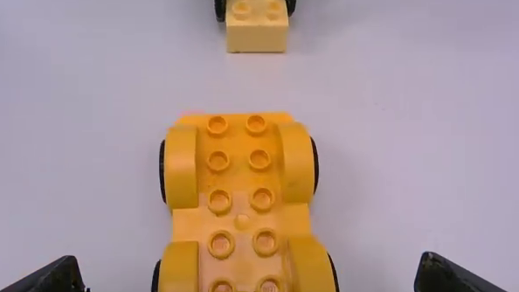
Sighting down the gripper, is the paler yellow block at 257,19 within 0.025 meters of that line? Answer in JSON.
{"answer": false}
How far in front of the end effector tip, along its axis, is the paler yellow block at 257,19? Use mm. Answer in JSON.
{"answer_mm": 116}
